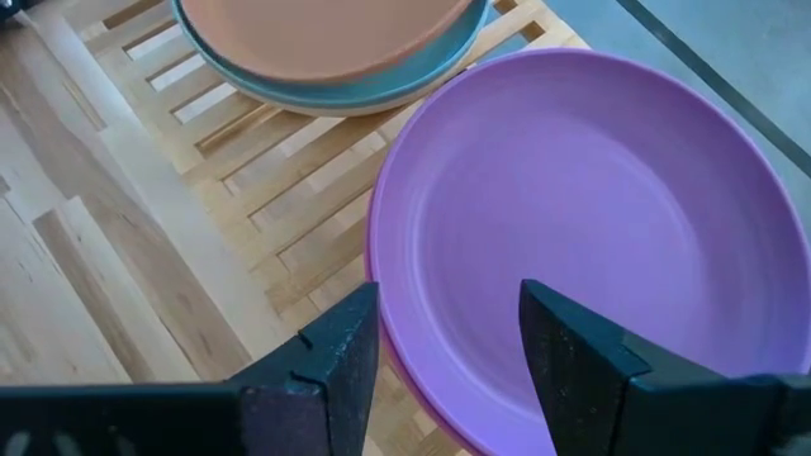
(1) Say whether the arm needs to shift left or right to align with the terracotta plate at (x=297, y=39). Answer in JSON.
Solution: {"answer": "left"}
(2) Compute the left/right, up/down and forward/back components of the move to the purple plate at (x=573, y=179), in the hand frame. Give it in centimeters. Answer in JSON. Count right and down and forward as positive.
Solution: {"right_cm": 7.0, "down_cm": -0.7, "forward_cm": 10.6}
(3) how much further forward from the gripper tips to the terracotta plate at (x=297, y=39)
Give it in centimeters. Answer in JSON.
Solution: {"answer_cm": 16.6}
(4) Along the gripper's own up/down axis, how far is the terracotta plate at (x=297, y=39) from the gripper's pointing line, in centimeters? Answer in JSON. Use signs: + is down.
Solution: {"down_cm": -7.5}
